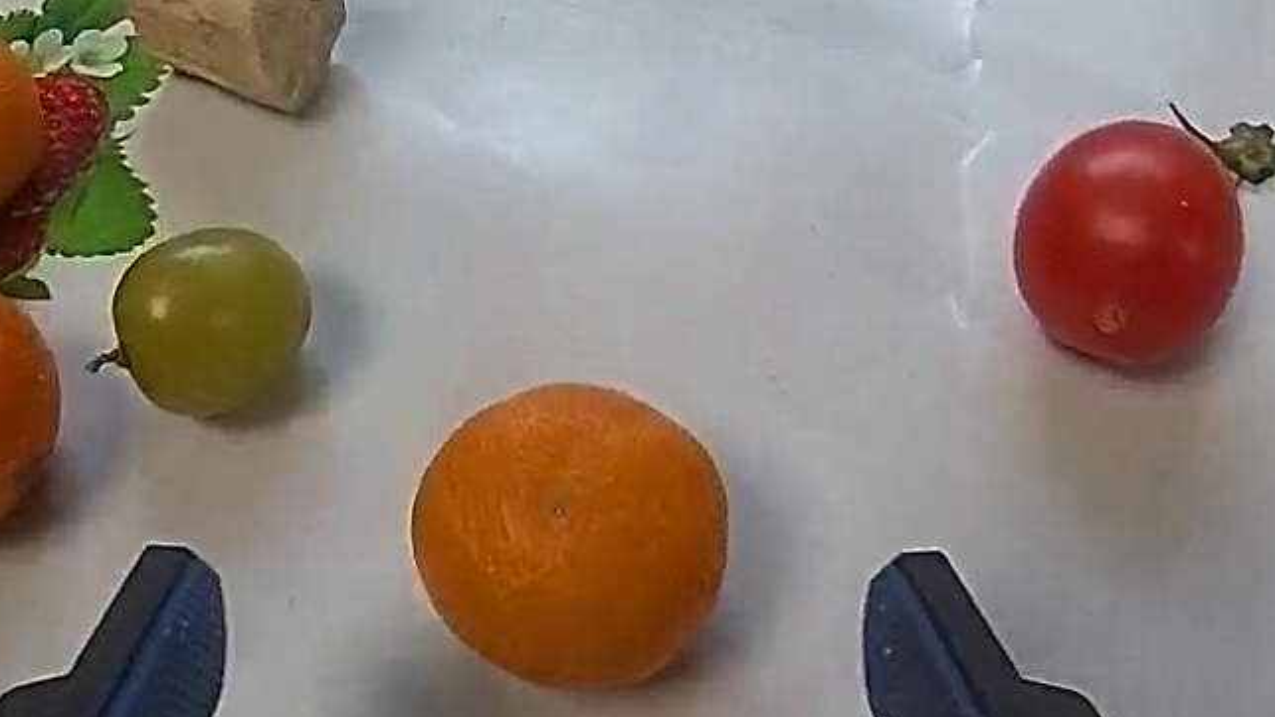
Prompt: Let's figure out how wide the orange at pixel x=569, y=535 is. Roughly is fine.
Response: 4 centimetres

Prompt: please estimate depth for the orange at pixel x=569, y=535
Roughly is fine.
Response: 12 centimetres

